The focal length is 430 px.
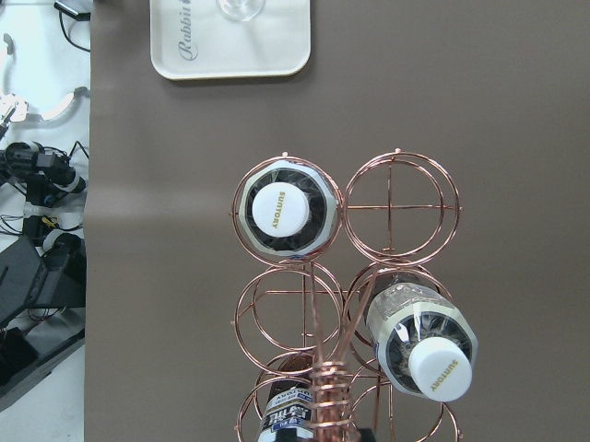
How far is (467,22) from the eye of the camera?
568 millimetres

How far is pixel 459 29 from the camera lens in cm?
56.9

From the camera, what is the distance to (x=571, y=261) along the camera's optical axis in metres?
0.565

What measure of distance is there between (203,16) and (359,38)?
8.57 inches

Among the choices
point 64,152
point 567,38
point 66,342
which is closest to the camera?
point 567,38

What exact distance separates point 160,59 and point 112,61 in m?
0.071

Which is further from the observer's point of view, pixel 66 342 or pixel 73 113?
pixel 73 113

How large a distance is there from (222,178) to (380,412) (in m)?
0.392

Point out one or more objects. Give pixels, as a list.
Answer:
- white caps (281, 210)

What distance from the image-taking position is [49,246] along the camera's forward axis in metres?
0.682

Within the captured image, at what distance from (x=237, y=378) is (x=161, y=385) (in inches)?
4.35

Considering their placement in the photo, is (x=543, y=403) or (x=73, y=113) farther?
(x=73, y=113)

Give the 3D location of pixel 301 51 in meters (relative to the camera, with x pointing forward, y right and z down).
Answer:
(0.585, 0.009, -0.235)

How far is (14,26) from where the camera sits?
2.319ft

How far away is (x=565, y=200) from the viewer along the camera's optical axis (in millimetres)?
564

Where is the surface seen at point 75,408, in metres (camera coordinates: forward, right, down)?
(0.724, -0.373, 0.314)

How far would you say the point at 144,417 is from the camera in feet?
2.027

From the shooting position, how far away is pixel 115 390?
0.620 m
